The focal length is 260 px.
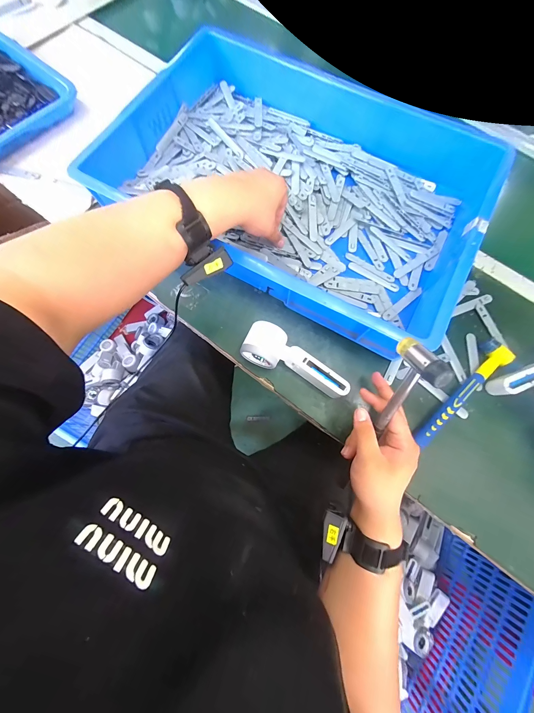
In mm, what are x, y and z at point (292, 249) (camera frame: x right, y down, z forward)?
(44, -188, 462)

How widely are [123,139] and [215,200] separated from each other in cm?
27.7

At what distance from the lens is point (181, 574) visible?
21.9 cm

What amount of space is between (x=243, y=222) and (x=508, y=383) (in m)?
0.444

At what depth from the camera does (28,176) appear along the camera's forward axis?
20.07 inches

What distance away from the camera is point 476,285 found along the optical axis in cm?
47.3

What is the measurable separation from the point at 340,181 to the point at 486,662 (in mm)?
1197

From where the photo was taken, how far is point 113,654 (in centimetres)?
15.6

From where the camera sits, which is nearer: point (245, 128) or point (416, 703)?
point (245, 128)

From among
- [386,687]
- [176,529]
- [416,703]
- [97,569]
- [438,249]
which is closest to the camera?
[97,569]

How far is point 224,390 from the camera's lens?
613 millimetres

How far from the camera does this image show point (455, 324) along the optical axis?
451 mm

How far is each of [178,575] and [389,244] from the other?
0.548m

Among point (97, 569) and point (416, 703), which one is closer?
point (97, 569)

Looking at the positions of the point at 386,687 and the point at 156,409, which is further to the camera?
the point at 156,409

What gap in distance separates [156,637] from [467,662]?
102.5cm

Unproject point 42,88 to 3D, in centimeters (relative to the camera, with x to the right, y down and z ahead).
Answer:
(-46.5, -55.4, 54.3)

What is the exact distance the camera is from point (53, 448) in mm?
242

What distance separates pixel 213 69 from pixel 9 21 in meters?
0.515

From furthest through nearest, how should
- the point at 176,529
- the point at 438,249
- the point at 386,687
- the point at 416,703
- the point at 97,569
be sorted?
the point at 416,703
the point at 438,249
the point at 386,687
the point at 176,529
the point at 97,569

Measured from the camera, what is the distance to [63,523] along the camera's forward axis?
0.603 ft

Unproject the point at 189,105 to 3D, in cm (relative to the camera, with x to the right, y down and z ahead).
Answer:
(-15.4, -50.2, 52.6)

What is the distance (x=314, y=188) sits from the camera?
494mm
